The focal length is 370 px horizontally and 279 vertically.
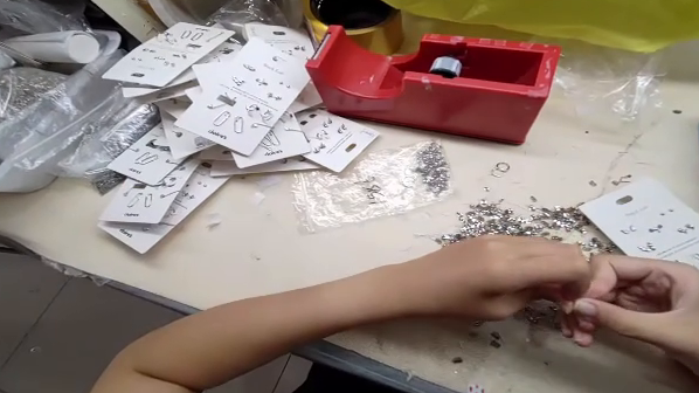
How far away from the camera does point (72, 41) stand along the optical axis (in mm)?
374

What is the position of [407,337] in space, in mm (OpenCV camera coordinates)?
(46, 145, 311)

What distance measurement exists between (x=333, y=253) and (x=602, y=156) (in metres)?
0.272

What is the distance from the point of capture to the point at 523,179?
33.3 cm

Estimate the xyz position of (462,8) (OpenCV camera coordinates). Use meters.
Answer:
(0.103, -0.228, 0.305)

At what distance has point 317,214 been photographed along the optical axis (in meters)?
0.361

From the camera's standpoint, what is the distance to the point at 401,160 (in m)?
0.360

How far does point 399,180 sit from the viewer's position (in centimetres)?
35.6

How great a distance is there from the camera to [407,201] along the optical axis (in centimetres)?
34.6

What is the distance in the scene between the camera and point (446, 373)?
0.300m

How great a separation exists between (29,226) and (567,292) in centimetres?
51.3

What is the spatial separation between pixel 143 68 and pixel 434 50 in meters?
0.275

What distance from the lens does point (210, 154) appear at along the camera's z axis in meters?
0.395

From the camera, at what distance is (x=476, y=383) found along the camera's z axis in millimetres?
294

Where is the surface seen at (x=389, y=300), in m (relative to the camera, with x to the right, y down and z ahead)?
(0.027, 0.088, 0.255)

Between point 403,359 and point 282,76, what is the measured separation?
13.35 inches
